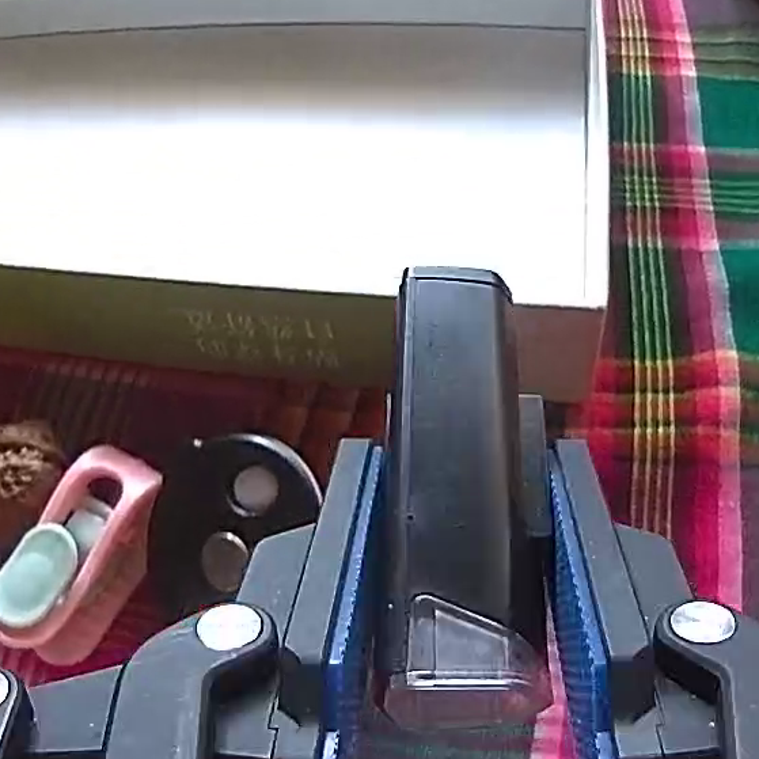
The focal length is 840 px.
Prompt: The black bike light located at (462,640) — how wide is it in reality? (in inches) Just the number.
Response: 0.7

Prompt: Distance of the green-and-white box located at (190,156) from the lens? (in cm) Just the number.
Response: 24.2

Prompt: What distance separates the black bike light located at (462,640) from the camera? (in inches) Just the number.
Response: 3.5

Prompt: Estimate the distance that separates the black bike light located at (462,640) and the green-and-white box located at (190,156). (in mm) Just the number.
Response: 188

